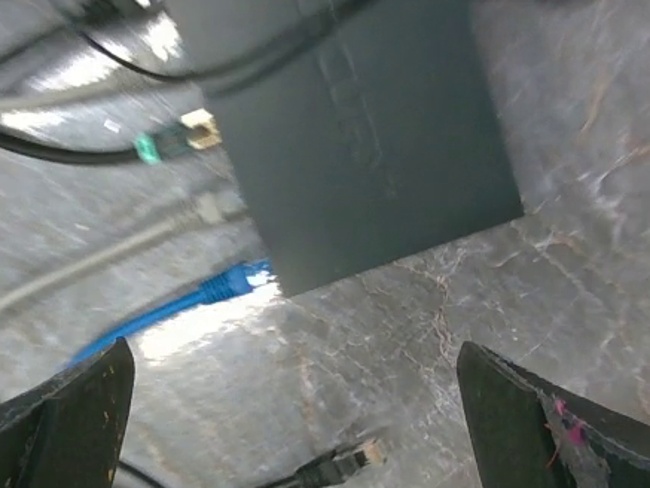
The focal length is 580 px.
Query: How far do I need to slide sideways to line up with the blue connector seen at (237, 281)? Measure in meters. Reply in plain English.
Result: The sideways correction needed to align the end effector with the blue connector seen at (237, 281) is 0.025 meters to the left.
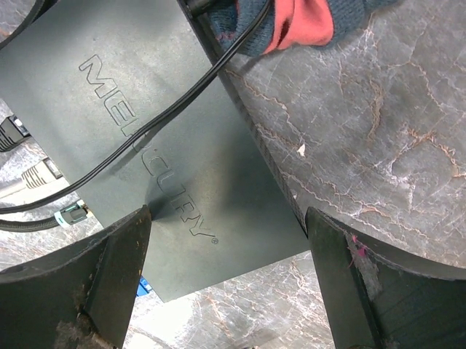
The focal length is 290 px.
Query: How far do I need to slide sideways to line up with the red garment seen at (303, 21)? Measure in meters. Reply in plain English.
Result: The sideways correction needed to align the end effector with the red garment seen at (303, 21) is 0.030 meters to the right.
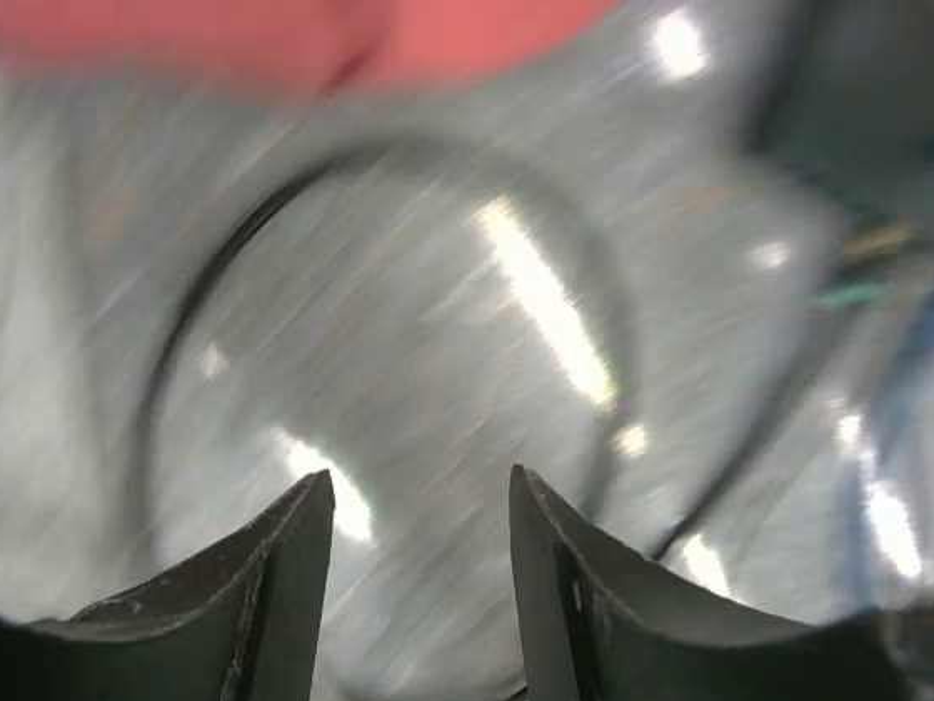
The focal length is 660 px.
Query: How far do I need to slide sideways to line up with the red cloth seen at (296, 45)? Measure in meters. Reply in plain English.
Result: The sideways correction needed to align the end effector with the red cloth seen at (296, 45) is 0.045 meters to the left.
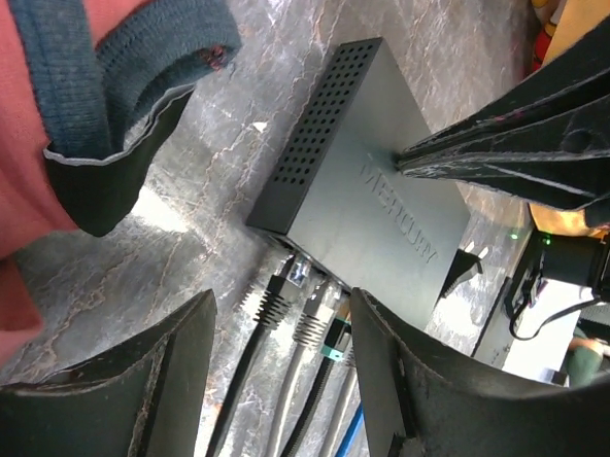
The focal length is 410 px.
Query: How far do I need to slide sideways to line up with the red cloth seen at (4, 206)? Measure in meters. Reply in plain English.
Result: The sideways correction needed to align the end effector with the red cloth seen at (4, 206) is 0.061 meters to the left.
